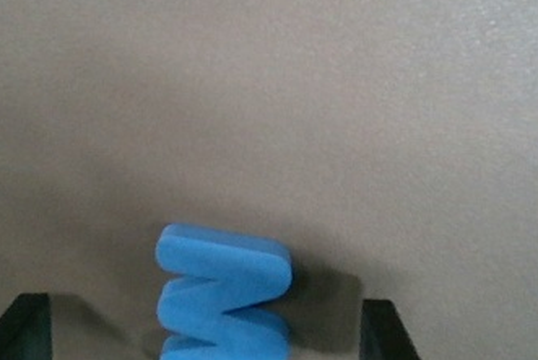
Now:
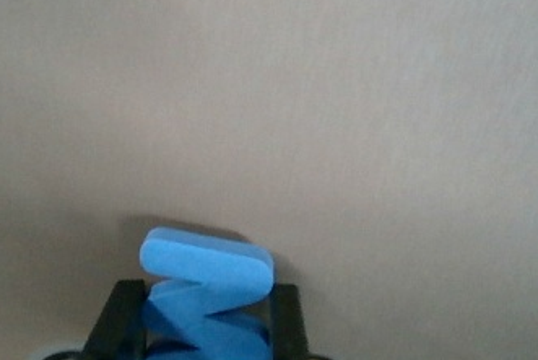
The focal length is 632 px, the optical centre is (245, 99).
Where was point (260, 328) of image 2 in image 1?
moved
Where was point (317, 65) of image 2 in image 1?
out of view
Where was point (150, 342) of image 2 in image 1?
moved
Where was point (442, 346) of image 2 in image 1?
[526, 168]
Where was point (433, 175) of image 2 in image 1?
out of view
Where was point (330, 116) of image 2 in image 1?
out of view
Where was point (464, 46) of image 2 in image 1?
out of view
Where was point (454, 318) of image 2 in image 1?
out of view
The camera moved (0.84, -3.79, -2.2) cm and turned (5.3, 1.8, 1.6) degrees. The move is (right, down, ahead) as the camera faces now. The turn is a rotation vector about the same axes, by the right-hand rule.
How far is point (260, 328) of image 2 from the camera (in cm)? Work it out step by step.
In image 1: it moved, so can't triangulate
Depth ≈ 15.2 cm
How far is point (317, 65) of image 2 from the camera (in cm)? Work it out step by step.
In image 1: out of view, so can't triangulate
Depth ≈ 15.8 cm
